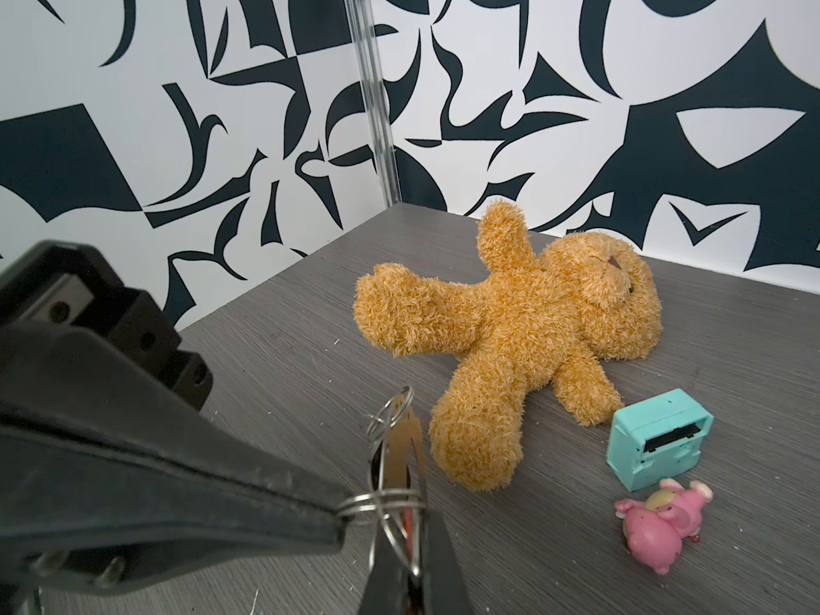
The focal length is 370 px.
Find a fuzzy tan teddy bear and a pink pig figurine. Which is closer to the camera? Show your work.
Fuzzy tan teddy bear: at (565, 308), depth ≈ 36.1 cm
Pink pig figurine: at (661, 520), depth ≈ 24.4 cm
Compare the depths: 24.4 < 36.1
Answer: pink pig figurine
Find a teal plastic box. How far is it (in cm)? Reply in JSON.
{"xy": [661, 428], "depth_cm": 26.4}
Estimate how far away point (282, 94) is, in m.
0.66
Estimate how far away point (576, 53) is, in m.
0.51
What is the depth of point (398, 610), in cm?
6.3
